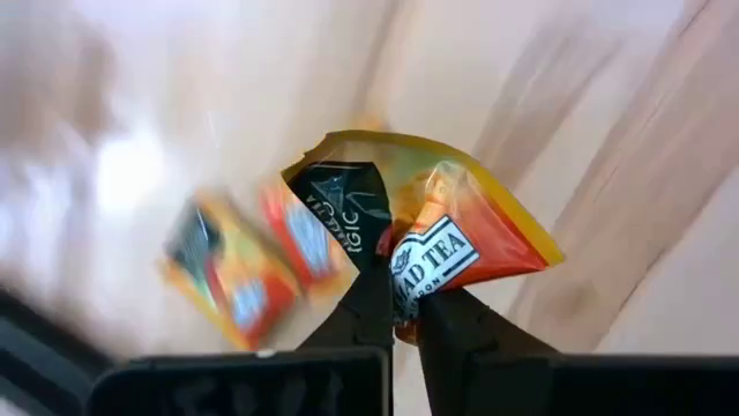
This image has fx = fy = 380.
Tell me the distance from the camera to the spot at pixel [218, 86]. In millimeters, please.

187 millimetres

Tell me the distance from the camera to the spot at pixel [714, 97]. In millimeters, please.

132 millimetres

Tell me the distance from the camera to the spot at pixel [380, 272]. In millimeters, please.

95 millimetres

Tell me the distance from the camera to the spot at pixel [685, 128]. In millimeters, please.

137 millimetres

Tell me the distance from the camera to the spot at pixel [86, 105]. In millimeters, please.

214 millimetres

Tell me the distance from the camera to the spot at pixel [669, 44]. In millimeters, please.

132 millimetres

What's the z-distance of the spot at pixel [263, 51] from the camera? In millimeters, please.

176 millimetres

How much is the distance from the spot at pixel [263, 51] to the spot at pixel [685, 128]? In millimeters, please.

177 millimetres

